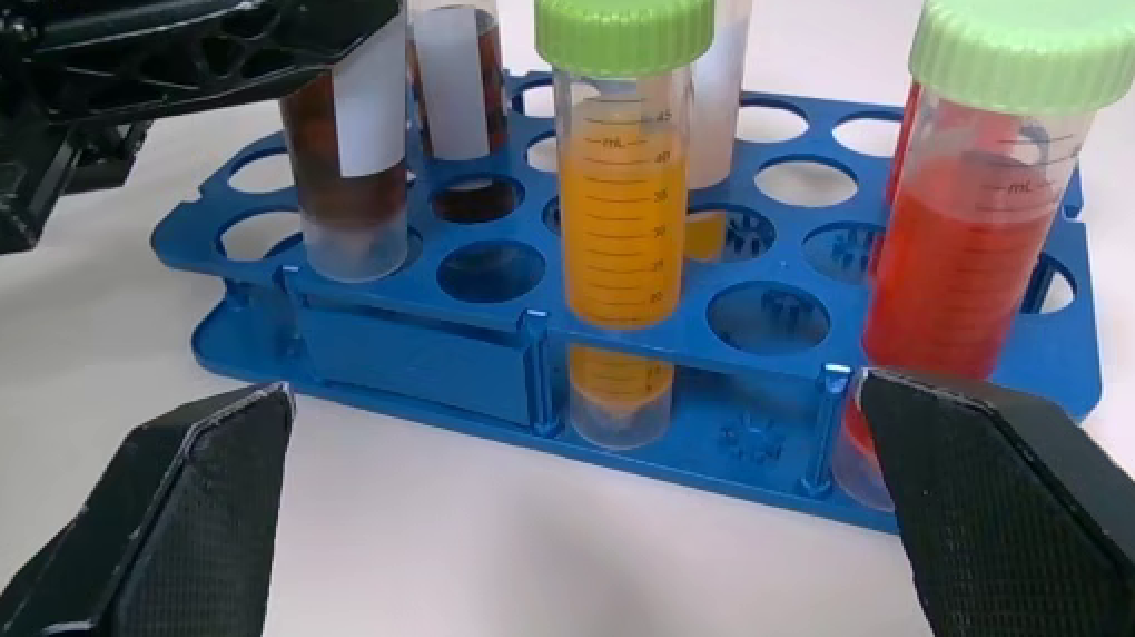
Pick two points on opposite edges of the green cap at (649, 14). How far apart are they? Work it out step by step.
Physical size ~ 3.2 cm
Endpoints: (535, 14), (713, 14)
Size in pixels = 713 - 535 = 178 px
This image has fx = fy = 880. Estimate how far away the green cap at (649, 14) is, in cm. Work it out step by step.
Distance from the camera = focal length * physical size / size in pixels = 880 * 3.2 / 178 = 15.8 cm
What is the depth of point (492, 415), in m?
0.231
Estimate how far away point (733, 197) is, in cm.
23.7
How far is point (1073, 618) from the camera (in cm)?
6.7
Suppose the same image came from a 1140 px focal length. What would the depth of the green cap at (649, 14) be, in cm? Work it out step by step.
Distance from the camera = focal length * physical size / size in pixels = 1140 * 3.2 / 178 = 20.5 cm
